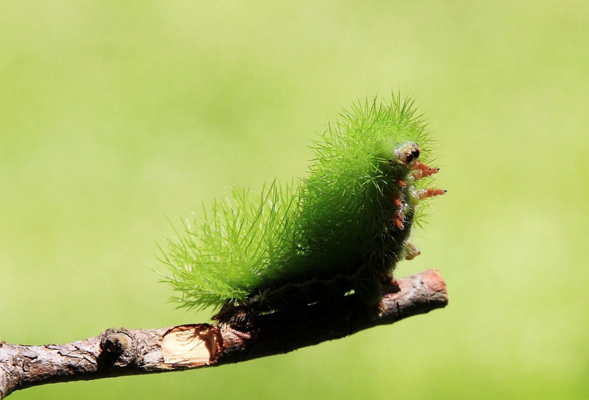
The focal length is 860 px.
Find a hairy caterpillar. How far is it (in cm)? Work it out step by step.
Position in the image: (312, 224)
Edge pixels: (180, 304), (430, 142)
Size in pixels = sqrt((430 - 180)^2 + (304 - 142)^2) = 298 px
Physical size ≈ 4.8 cm
Depth = focal length * physical size / size in pixels = 860 * 4.8 / 298 = 13.9 cm
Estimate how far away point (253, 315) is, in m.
0.14
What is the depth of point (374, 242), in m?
0.14
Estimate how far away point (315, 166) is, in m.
0.14
